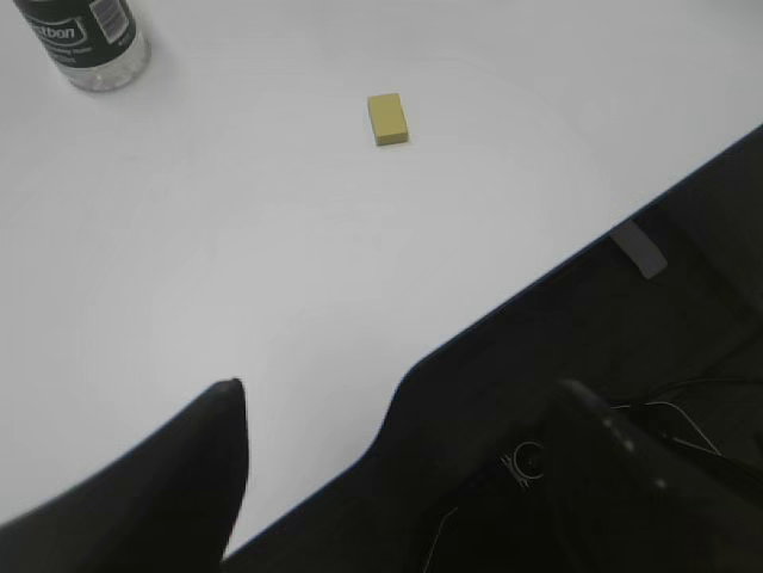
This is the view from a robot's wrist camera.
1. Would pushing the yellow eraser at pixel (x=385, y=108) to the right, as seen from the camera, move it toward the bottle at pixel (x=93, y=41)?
no
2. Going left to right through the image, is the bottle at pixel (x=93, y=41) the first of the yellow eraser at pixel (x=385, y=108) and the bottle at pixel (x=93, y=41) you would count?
yes
